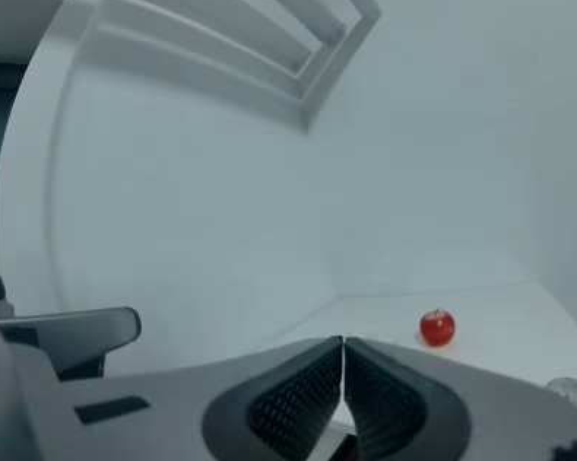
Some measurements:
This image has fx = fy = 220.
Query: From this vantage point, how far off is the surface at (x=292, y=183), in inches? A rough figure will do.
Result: The depth is 37 in.
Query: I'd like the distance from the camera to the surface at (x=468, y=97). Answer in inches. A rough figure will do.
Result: It's 21 in away.
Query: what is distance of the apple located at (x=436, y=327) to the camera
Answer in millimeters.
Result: It's 371 mm away.
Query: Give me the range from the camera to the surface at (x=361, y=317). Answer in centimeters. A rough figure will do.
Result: Depth: 69 cm.
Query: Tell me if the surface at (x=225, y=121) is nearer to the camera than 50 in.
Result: Yes.
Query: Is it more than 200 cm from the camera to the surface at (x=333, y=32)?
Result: No.
